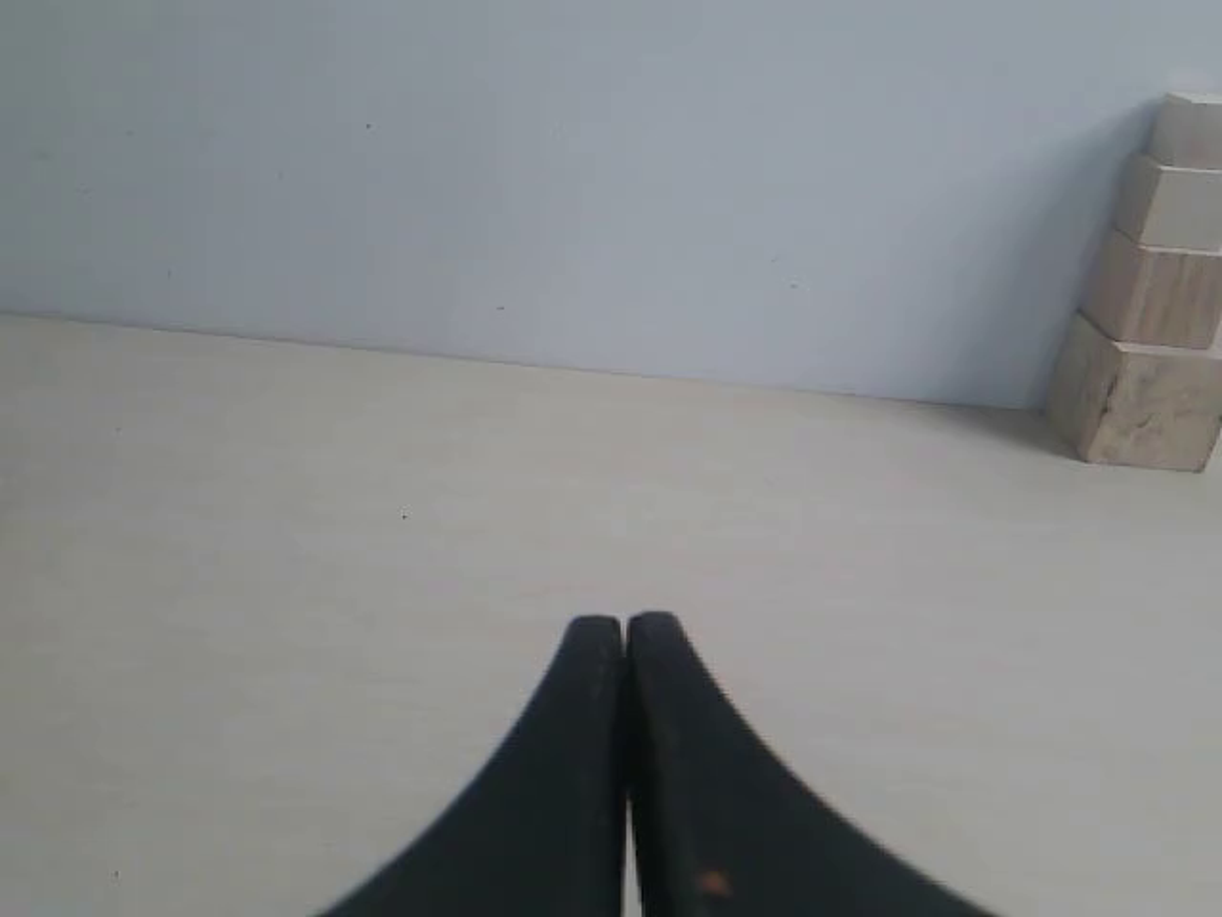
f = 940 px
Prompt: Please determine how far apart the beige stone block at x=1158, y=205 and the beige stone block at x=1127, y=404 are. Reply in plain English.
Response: Close to 0.123 m.

